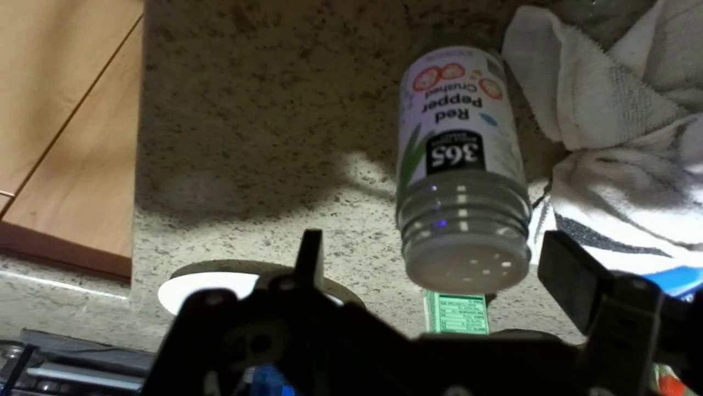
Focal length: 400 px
(1) What width must the gripper clear to close on the small bottle? Roughly is fine. Tell me briefly.
Solution: Something like 4 centimeters.
(2) How far off is the small bottle at (464, 209) from the white cloth at (616, 99)? Roughly is fine. Tell me briefly.
Solution: Straight line: 11 centimeters.
